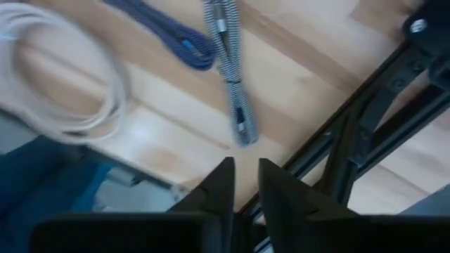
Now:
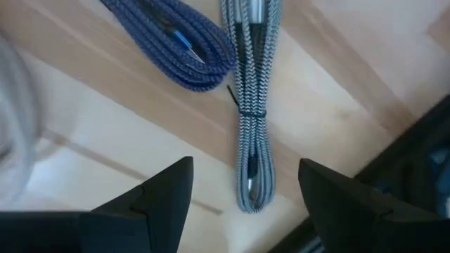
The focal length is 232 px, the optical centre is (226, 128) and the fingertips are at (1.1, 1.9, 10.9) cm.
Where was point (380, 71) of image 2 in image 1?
[321, 48]
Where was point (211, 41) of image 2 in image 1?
[201, 44]
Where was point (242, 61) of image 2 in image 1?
[220, 52]
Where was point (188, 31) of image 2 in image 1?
[191, 40]
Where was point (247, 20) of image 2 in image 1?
[216, 30]
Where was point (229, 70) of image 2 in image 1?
[215, 57]
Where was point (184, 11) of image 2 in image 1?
[188, 31]
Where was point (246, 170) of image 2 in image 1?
[236, 118]
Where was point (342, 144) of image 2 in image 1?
[307, 102]
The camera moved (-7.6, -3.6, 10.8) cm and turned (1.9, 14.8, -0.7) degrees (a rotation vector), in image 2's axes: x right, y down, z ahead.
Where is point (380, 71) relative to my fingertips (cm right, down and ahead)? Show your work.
In image 1: (321, 48)
Lens distortion: small
Without the rotation = (321, 48) rotated by (-1.9, -14.8, 0.7) degrees = (257, 62)
Parallax in x = 257 - 380 = -123 px
Pixels from centre = 257 - 226 = 31 px
Depth = (focal length * move right - pixels from centre * move ahead) / parallax = (232 * (-7.6) - 31 * 10.8) / (-123) = (-1763.2 - 334.8) / (-123) = -2098 / (-123) = 17.1 cm
Right of the camera = (x - centre x) * depth / focal length = (380 - 226) * 17.1 / 232 = 11.4 cm
Down from the camera = (y - centre y) * depth / focal length = (71 - 128) * 17.1 / 232 = -4.2 cm
From the fingertips = (right, down, depth) - fingertips = (11.4, -4.2, 17.1) - (1.1, 1.9, 10.9) = (10.3, -6.1, 6.2) cm
Would closing now pinch that exact spot? no
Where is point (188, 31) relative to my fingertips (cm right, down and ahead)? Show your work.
In image 1: (191, 40)
Lens distortion: small
Without the rotation = (191, 40) rotated by (-1.9, -14.8, 0.7) degrees = (128, 42)
Parallax in x = 128 - 188 = -60 px
Pixels from centre = 128 - 226 = -98 px
Depth = (focal length * move right - pixels from centre * move ahead) / parallax = (232 * (-7.6) - (-98) * 10.8) / (-60) = (-1763.2 - (-1058.4)) / (-60) = -704.8 / (-60) = 11.7 cm
Right of the camera = (x - centre x) * depth / focal length = (188 - 226) * 11.7 / 232 = -1.9 cm
Down from the camera = (y - centre y) * depth / focal length = (31 - 128) * 11.7 / 232 = -4.9 cm
From the fingertips = (right, down, depth) - fingertips = (-1.9, -4.9, 11.7) - (1.1, 1.9, 10.9) = (-3.0, -6.8, 0.8) cm
Would closing now pinch that exact spot? no
